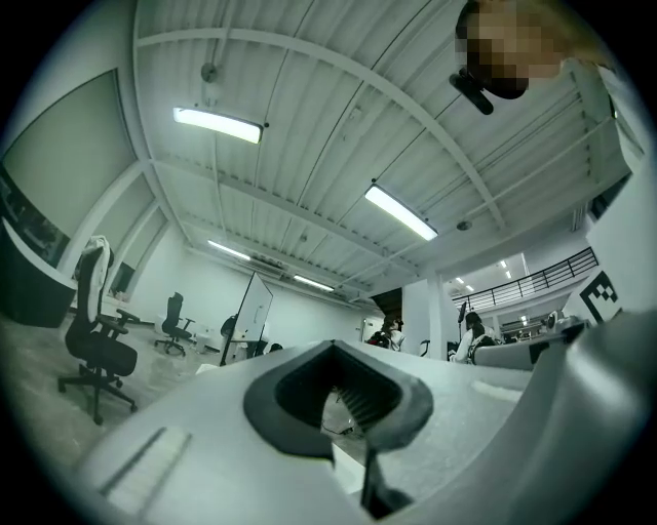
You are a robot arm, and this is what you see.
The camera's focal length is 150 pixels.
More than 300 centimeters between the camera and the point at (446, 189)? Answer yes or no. no
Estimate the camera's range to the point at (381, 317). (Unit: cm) Maybe 514.9 centimeters.
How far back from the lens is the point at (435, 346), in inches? About 83.5 inches.
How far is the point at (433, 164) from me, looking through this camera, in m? About 1.333 meters.
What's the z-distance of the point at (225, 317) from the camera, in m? The point at (225, 317) sits about 3.614 meters away.
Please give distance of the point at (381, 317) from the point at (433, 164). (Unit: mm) Around 4904 millimeters.
